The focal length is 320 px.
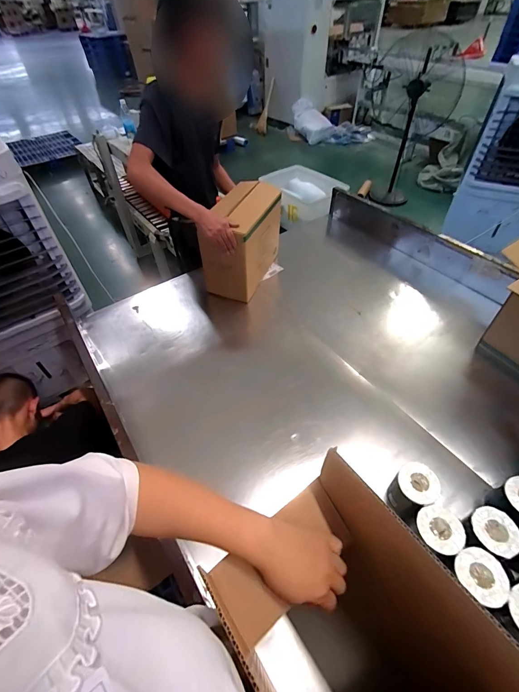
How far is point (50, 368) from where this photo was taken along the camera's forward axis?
5.155 ft

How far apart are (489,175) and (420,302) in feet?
4.68

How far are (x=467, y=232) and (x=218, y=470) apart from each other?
2.35 meters

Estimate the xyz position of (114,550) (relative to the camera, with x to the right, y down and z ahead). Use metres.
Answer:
(-0.164, 0.230, 0.371)

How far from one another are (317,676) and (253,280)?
115.1cm

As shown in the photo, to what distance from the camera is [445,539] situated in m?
0.69

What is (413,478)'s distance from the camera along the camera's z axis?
30.45 inches

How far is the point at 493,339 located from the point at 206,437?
3.335 ft

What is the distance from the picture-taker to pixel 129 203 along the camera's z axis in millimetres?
2254

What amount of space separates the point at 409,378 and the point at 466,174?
180.6 centimetres

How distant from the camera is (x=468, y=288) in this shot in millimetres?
1287

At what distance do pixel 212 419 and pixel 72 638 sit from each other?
81.7cm

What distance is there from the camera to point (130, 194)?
2255 mm

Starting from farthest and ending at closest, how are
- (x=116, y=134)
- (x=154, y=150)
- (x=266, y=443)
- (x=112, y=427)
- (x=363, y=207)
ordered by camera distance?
1. (x=116, y=134)
2. (x=363, y=207)
3. (x=154, y=150)
4. (x=266, y=443)
5. (x=112, y=427)

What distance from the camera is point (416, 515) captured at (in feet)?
2.39

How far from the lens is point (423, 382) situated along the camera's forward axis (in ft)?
3.58

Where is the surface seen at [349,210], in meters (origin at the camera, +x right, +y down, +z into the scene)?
(0.476, -0.724, 1.674)

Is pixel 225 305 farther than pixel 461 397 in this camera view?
Yes

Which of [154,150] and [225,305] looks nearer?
[154,150]

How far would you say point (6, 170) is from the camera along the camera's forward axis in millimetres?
993

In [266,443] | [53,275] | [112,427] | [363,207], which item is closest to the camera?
[112,427]

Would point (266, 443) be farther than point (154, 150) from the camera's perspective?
No

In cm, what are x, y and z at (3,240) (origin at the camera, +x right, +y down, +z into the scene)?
(-92.2, -38.1, 112.4)
